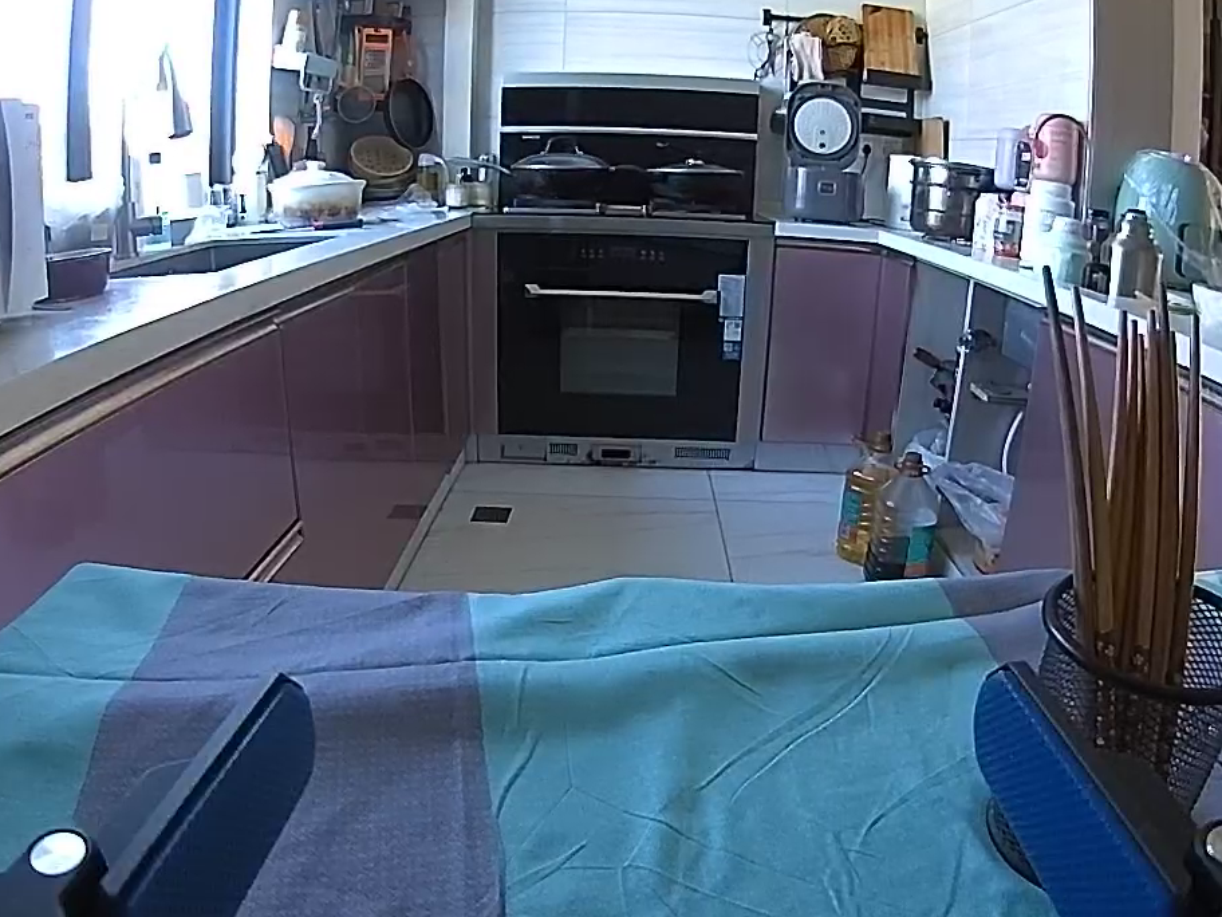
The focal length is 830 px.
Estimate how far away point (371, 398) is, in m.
1.573
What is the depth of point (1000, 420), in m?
1.740
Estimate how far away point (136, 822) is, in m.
0.071
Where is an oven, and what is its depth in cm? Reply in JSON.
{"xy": [622, 347], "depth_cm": 252.4}
